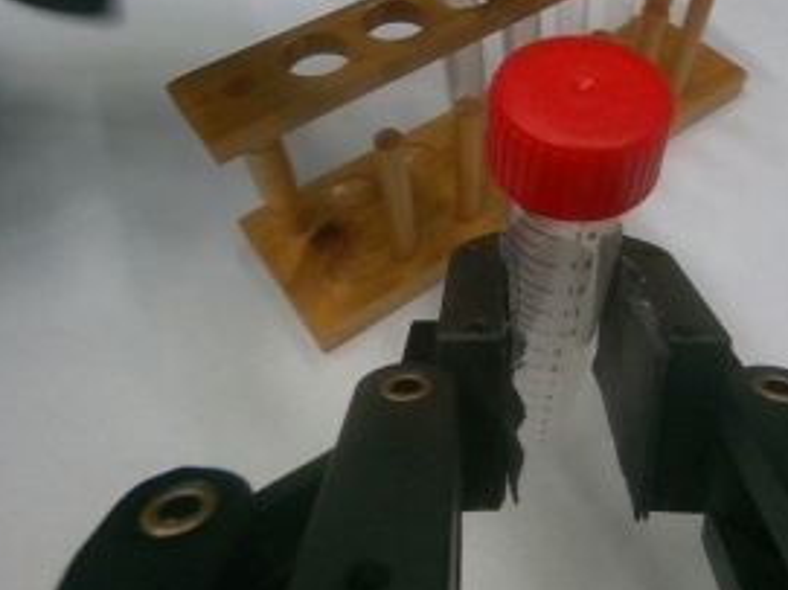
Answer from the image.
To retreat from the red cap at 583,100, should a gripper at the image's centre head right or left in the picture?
left
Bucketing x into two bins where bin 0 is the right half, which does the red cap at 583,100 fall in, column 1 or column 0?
column 0
